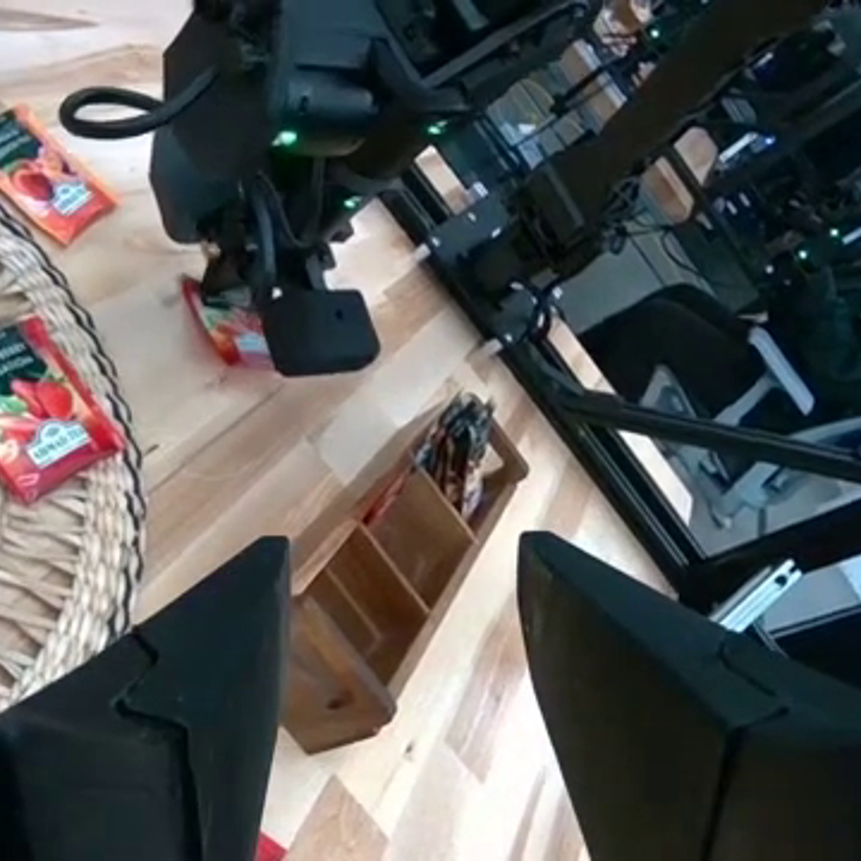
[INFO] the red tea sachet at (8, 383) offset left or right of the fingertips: Left: 158 mm.
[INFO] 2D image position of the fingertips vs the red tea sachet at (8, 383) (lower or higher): Lower.
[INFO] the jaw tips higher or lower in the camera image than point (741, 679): Higher.
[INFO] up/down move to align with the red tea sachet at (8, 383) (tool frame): Down: 39 mm.
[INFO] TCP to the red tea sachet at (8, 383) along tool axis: 232 mm.
